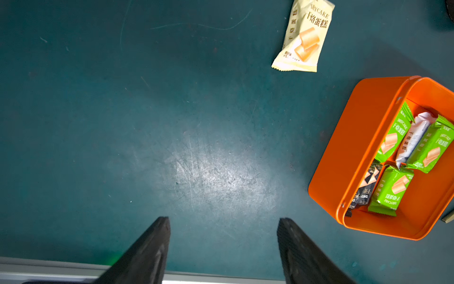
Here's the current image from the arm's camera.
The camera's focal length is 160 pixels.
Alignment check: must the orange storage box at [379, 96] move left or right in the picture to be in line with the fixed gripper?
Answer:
left
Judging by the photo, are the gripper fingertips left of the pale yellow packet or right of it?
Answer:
left
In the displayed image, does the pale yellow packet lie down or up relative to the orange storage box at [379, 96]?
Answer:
up
